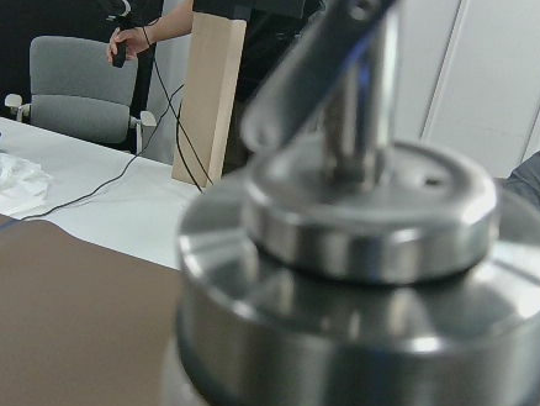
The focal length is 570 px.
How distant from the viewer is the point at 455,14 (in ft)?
7.48

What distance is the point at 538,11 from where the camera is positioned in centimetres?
221.6

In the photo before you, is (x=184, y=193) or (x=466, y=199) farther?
(x=184, y=193)

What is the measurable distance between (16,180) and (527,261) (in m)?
1.12

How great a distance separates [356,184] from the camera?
164 mm

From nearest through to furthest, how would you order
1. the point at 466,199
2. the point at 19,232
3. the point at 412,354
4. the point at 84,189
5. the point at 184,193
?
the point at 412,354
the point at 466,199
the point at 19,232
the point at 84,189
the point at 184,193

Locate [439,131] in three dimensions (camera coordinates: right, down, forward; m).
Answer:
(0.725, -0.306, 2.424)

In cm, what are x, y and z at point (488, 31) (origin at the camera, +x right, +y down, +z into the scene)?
(88.1, -69.1, 227.5)

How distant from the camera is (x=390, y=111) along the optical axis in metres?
0.16

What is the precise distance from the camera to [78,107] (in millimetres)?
2463

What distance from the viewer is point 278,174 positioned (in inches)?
6.75

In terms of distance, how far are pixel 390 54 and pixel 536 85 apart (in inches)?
95.42

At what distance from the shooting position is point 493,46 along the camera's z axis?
2284mm

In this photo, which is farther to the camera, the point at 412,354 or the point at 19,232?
the point at 19,232

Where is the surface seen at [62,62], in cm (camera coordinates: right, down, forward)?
(-88.1, -59.7, 242.2)

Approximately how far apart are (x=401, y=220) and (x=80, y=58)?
98.72 inches

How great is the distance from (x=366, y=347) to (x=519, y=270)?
61 millimetres

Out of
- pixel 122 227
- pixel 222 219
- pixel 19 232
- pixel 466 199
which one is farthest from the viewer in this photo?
pixel 122 227

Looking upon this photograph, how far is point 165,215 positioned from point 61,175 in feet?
0.93

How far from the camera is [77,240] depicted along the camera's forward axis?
2.513 ft

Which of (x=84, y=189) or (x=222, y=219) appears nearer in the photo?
(x=222, y=219)

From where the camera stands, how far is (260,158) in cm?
18.3

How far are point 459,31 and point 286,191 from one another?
237.0cm
